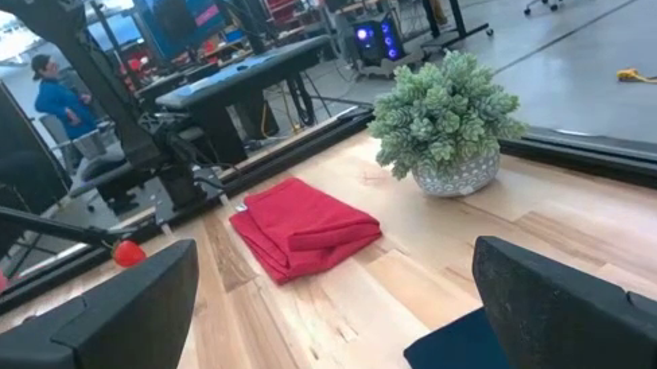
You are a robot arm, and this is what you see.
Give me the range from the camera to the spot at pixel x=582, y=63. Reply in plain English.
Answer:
The spot at pixel x=582, y=63 is at a depth of 3.06 metres.
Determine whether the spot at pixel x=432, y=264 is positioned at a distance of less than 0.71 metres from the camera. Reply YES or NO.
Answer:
YES.
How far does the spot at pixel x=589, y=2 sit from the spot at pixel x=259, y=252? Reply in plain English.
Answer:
distance from the spot at pixel x=259, y=252 to the spot at pixel x=589, y=2 is roughly 4.95 metres
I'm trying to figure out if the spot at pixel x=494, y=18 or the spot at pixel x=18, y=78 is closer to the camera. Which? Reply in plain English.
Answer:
From the camera's viewpoint, the closer of the spot at pixel x=494, y=18 and the spot at pixel x=18, y=78 is the spot at pixel x=18, y=78.
